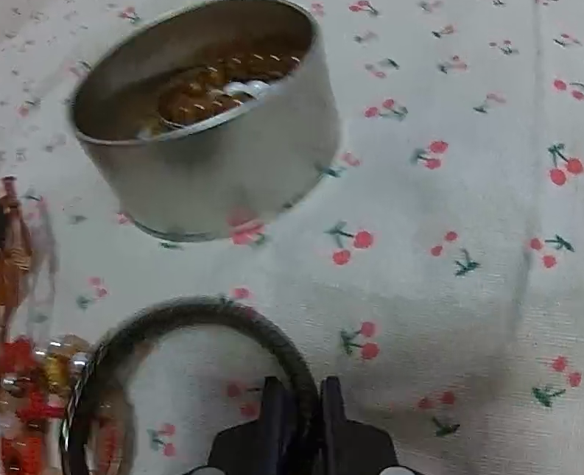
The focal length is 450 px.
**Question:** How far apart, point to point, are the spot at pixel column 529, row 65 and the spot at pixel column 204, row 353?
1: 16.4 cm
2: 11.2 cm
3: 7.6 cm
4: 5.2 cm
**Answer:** 1

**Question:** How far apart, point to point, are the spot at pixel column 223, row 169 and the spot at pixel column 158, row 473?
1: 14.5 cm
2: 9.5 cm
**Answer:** 2

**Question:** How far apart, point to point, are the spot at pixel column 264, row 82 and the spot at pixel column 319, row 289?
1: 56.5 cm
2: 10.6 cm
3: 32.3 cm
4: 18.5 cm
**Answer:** 2

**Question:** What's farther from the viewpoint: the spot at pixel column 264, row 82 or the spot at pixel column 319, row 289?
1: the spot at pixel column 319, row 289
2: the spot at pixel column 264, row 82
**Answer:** 2

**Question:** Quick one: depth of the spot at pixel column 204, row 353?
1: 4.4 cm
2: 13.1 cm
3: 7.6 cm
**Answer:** 2

